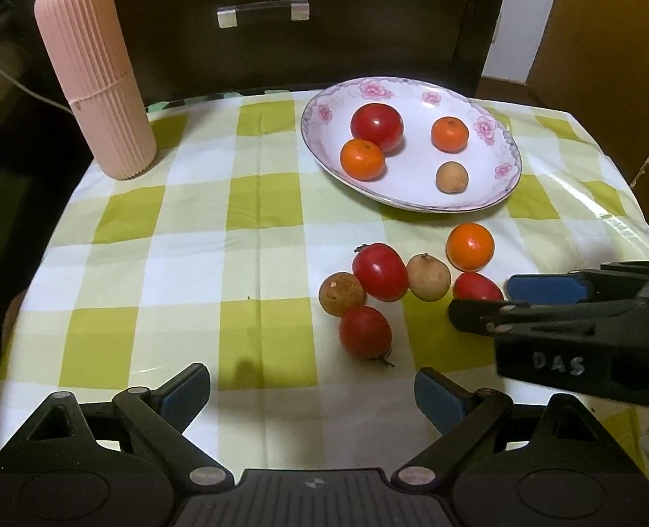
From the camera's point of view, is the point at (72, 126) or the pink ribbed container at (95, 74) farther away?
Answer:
The point at (72, 126).
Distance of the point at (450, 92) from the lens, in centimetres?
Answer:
About 30.9 centimetres.
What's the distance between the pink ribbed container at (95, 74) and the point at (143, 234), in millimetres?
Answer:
About 132 millimetres.
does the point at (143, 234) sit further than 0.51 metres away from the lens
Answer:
No.
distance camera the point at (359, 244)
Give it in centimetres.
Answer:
About 24.3 centimetres.
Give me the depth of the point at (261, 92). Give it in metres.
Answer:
About 0.366 metres.
